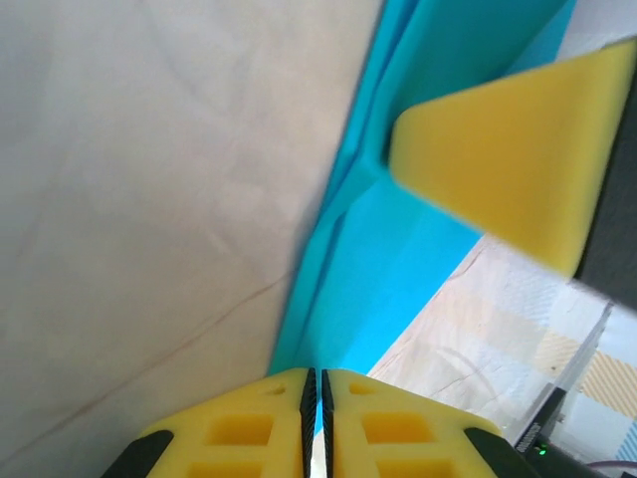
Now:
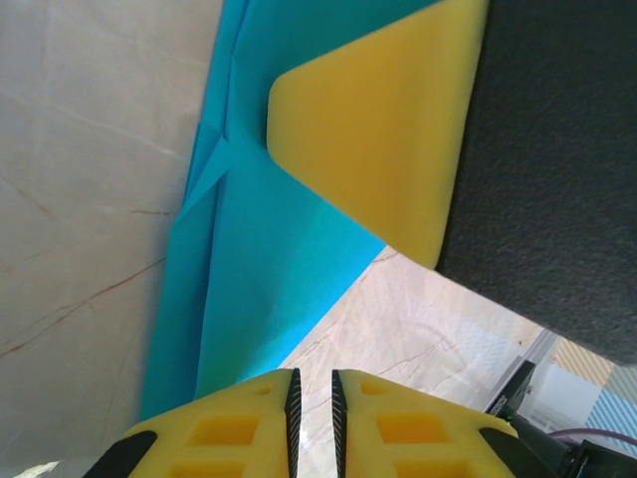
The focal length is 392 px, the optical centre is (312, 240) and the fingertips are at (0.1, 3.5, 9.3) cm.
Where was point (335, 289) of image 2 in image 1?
[417, 305]
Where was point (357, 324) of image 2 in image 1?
[424, 344]
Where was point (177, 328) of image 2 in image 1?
[298, 335]
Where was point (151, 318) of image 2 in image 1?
[281, 324]
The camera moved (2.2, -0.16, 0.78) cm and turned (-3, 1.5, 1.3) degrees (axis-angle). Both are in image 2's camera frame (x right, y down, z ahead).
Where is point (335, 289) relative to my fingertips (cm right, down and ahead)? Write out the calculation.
Same point in image 1: (417, 305)
Lens distortion: small
Without the rotation = (417, 305) rotated by (3, -1.5, -1.3) degrees = (407, 281)
Disparity in x = 407 - 335 = 72 px
Pixels from centre = 407 - 312 = 95 px
Depth = (focal length * move right - pixels from centre * move ahead) / disparity = (392 * 2.2 - 95 * 0.78) / 72 = (862.4 - 74.1) / 72 = 788.3 / 72 = 10.9 cm
Right of the camera = (x - centre x) * depth / focal length = (335 - 312) * 10.9 / 392 = 0.6 cm
Down from the camera = (y - centre y) * depth / focal length = (289 - 240) * 10.9 / 392 = 1.4 cm
From the fingertips = (right, down, depth) - fingertips = (0.6, 1.4, 10.9) - (0.1, 3.5, 9.3) = (0.5, -2.1, 1.6) cm
Is that point where the fingertips would close? no
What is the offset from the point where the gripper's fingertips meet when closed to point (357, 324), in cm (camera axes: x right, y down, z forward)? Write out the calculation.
Same point in image 1: (424, 344)
Lens distortion: small
Without the rotation = (424, 344) rotated by (3, -1.5, -1.3) degrees = (414, 319)
Disparity in x = 414 - 357 = 57 px
Pixels from centre = 414 - 312 = 102 px
Depth = (focal length * move right - pixels from centre * move ahead) / disparity = (392 * 2.2 - 102 * 0.78) / 57 = (862.4 - 79.56) / 57 = 782.84 / 57 = 13.7 cm
Right of the camera = (x - centre x) * depth / focal length = (357 - 312) * 13.7 / 392 = 1.6 cm
Down from the camera = (y - centre y) * depth / focal length = (324 - 240) * 13.7 / 392 = 2.9 cm
From the fingertips = (right, down, depth) - fingertips = (1.6, 2.9, 13.7) - (0.1, 3.5, 9.3) = (1.5, -0.6, 4.4) cm
Is that point where the fingertips would close? no
